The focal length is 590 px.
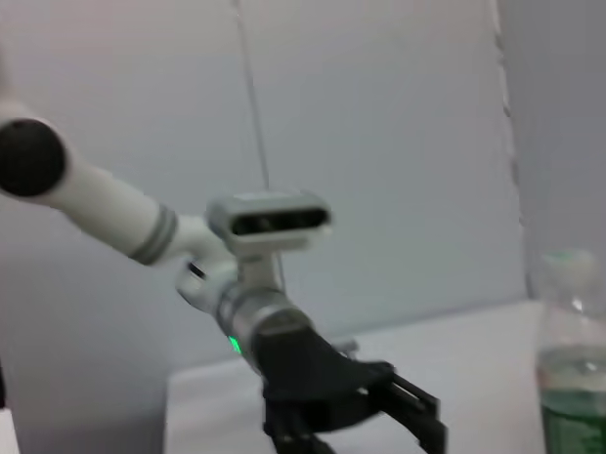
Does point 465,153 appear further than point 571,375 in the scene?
Yes

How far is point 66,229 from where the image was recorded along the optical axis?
31.66 inches

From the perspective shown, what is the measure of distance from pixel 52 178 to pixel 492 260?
0.698m

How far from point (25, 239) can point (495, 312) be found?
0.681 meters

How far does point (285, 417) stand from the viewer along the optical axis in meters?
0.404

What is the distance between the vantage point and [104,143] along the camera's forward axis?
0.809 metres

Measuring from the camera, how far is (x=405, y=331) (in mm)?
882

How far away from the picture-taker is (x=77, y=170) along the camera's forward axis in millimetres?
497

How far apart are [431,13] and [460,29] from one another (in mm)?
53

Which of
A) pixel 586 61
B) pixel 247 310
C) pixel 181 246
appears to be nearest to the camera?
pixel 247 310

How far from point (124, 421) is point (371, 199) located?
478 millimetres

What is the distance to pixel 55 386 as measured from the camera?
81.4 centimetres

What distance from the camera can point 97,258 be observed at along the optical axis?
815 mm

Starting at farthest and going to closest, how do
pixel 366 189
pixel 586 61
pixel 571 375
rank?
pixel 366 189 > pixel 586 61 > pixel 571 375

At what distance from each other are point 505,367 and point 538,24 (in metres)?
0.487

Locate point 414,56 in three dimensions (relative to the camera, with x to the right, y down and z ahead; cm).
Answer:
(16.9, -25.9, 89.8)

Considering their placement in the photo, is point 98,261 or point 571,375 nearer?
point 571,375

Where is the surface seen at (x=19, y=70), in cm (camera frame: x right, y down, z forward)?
(-36.8, -20.3, 77.9)

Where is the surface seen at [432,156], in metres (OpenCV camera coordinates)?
(0.201, -0.109, 0.918)

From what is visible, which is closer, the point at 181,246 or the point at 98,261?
the point at 181,246

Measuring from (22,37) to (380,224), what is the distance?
0.555 metres

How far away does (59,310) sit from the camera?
80.8 centimetres

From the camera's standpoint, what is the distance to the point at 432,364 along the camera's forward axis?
726 millimetres
